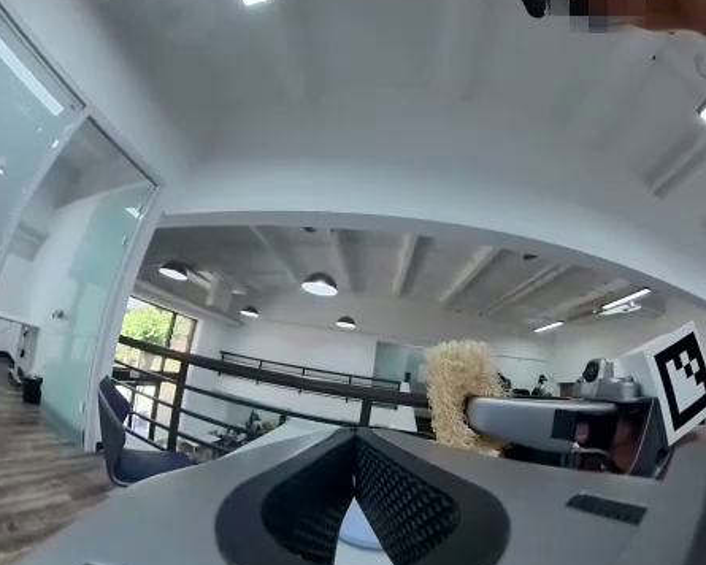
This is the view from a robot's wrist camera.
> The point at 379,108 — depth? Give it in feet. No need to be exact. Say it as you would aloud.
seven feet
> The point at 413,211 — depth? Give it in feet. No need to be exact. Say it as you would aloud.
six feet
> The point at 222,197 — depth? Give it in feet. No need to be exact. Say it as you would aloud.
seven feet
